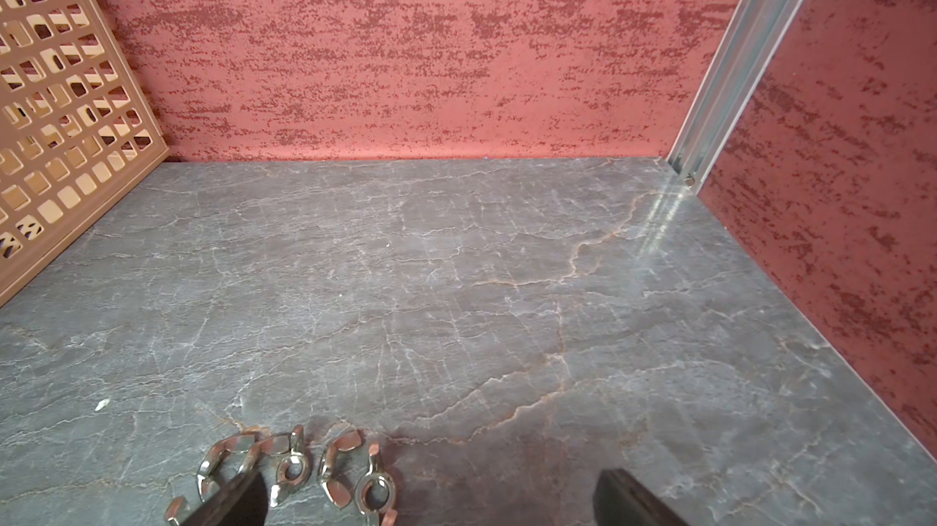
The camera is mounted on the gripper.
**how much distance between gripper fingers and the beige slotted file organiser at (x=43, y=135)
Give it in mm. Tell me briefly.**
I'd put it at 406 mm.

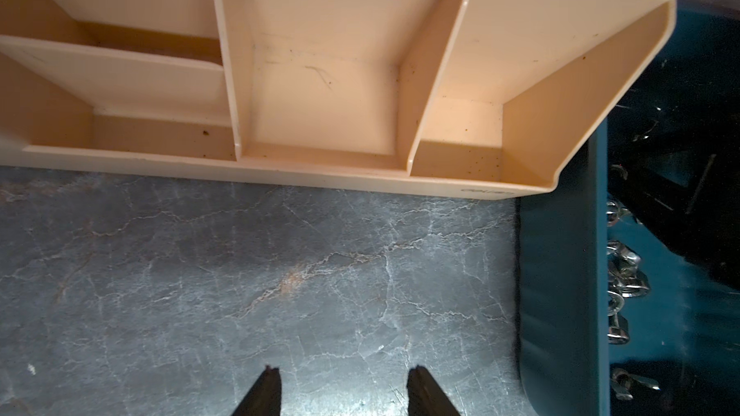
**how much distance between gripper fingers and the beige slotted plastic file organiser at (x=422, y=88)
Give it in mm. Tell me briefly.**
I'd put it at 115 mm.

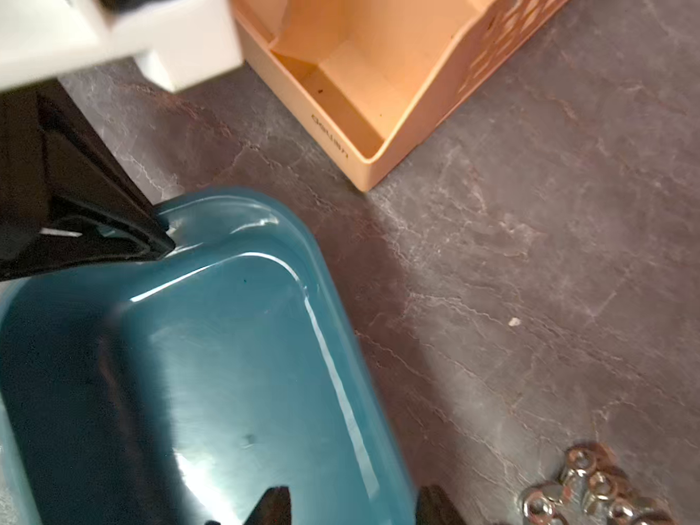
**how much distance between gripper fingers and the storage box at (x=370, y=67)
Give it in mm. Tell me briefly.**
I'd put it at 245 mm.

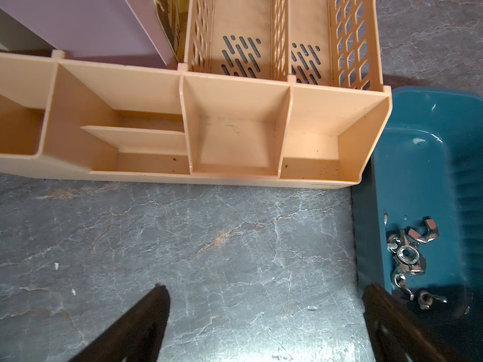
**how much distance between gripper fingers and the storage box at (x=263, y=113)
Give it in mm. Tell me briefly.**
I'd put it at 147 mm.

